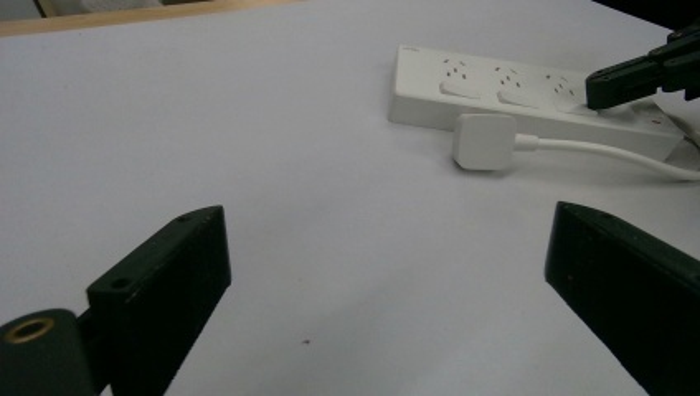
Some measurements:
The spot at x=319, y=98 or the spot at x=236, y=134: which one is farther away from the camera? The spot at x=319, y=98.
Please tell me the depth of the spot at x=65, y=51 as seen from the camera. 0.297 m.
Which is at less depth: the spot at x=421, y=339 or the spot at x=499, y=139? The spot at x=421, y=339.
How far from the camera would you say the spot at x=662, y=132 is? 0.255 m.
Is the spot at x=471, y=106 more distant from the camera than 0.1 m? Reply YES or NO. YES.
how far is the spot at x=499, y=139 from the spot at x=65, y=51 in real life 0.352 m.
